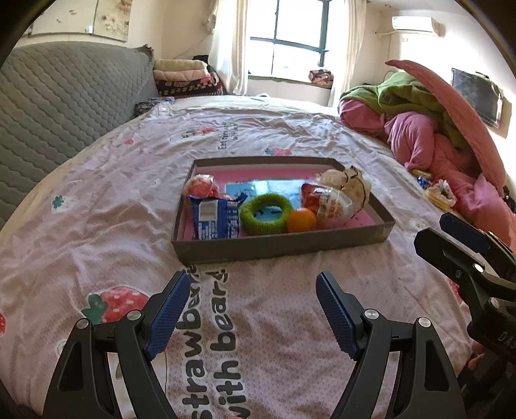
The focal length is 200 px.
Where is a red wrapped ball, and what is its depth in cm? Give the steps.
Position in the image: (200, 187)
Edge pixels: (184, 187), (217, 185)
Apparent size = √((217 - 184)² + (187 - 185)²) = 33 px
True size ≈ 4.6 cm
Distance from the camera = focal length · true size / apparent size = 200 · 4.6 / 33 = 27.9 cm
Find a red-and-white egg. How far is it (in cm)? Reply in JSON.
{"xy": [329, 203], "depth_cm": 24.0}
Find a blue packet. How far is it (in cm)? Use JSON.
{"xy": [216, 219], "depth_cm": 21.9}
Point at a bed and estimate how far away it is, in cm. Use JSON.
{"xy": [97, 206], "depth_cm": 27.3}
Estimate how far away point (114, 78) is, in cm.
69.1
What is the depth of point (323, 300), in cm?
10.3
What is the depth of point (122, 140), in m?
0.521
